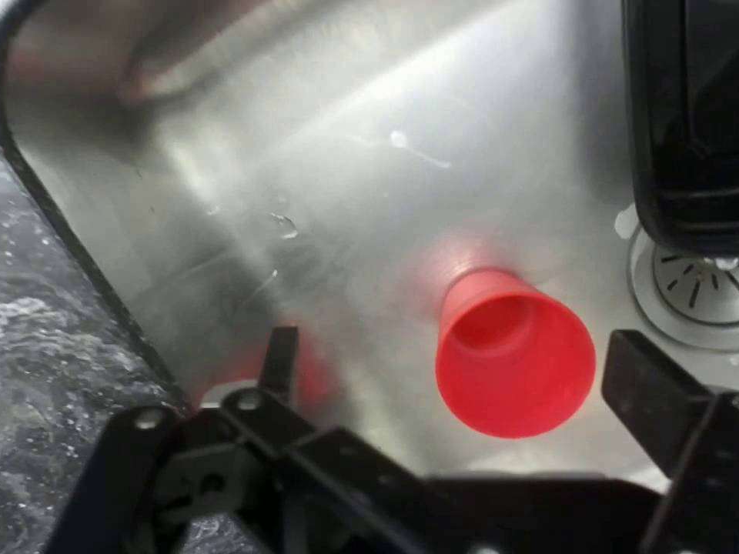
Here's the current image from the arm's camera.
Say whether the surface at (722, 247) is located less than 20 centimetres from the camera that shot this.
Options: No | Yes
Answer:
No
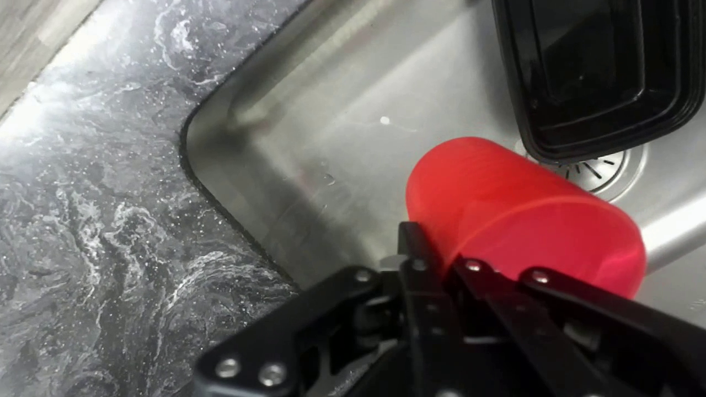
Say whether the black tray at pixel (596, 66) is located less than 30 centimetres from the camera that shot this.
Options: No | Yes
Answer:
No
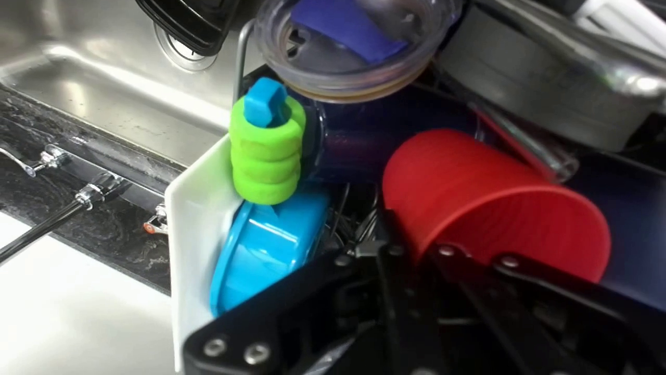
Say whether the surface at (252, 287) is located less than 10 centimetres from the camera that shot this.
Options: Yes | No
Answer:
No
